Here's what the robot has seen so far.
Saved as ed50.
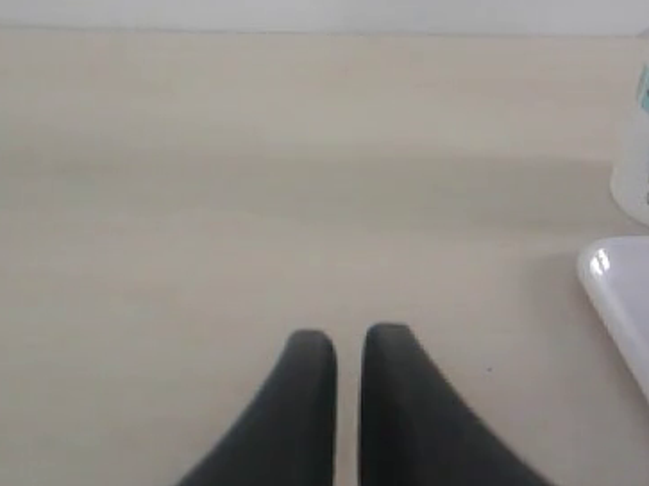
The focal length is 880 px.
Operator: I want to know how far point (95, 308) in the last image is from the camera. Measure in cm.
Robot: 39.1 centimeters
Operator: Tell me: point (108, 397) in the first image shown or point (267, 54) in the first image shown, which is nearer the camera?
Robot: point (108, 397) in the first image shown
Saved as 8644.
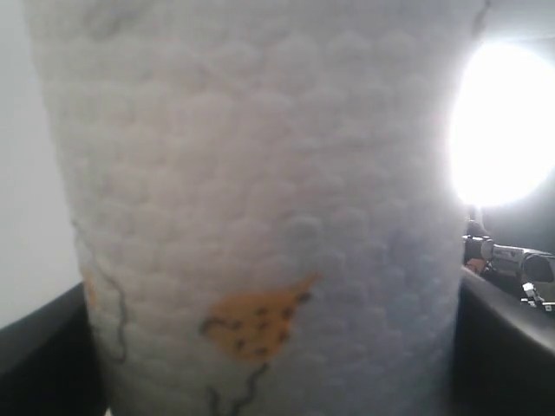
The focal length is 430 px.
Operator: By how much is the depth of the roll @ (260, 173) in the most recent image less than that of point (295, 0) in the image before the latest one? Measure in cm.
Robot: 59.5 centimeters
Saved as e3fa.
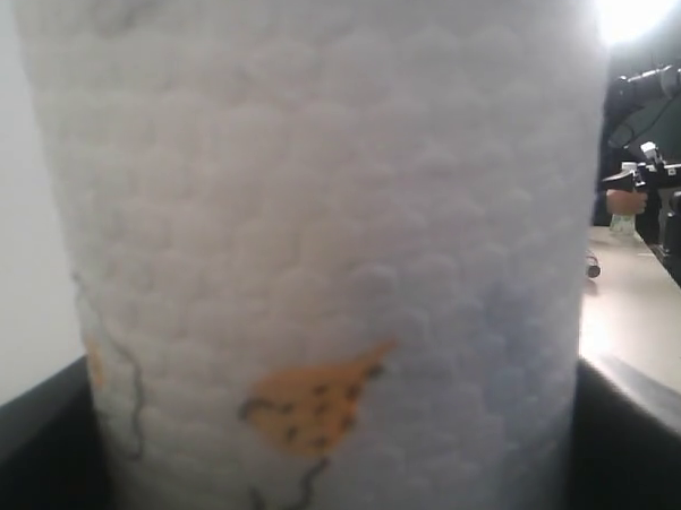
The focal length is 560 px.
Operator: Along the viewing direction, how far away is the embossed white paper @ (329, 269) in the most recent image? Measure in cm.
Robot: 5.9 centimeters
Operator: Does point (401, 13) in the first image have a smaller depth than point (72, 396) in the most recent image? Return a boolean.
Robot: false
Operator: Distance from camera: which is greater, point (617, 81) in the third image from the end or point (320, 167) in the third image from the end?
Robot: point (617, 81) in the third image from the end
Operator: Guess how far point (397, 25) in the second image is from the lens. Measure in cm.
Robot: 5.6 centimeters
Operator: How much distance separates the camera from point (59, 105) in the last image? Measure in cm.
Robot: 6.1 centimeters
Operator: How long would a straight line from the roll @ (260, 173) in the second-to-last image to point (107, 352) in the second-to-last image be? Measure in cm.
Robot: 4.5 centimeters
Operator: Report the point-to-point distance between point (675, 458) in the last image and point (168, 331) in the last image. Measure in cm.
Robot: 6.2 centimeters
